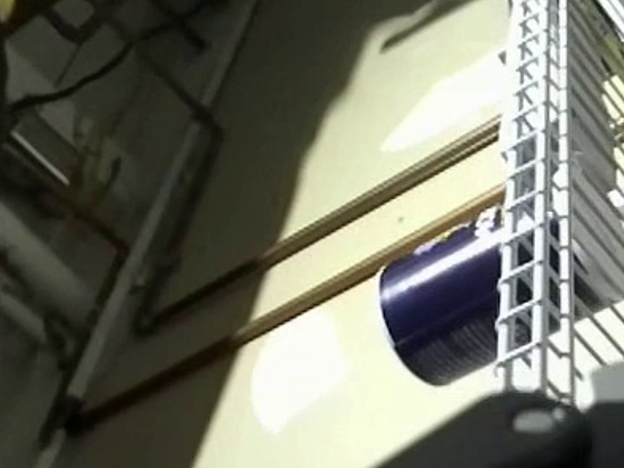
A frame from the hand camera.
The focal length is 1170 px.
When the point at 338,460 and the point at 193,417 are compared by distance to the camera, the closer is the point at 338,460.
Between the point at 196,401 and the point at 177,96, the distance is 0.87 m.
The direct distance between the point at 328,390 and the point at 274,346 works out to 0.16 m.
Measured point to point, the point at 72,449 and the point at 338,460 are 0.52 m apart.
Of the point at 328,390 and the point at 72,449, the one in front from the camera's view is the point at 328,390.
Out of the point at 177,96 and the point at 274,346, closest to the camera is the point at 274,346.
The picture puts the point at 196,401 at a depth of 1.44 m.
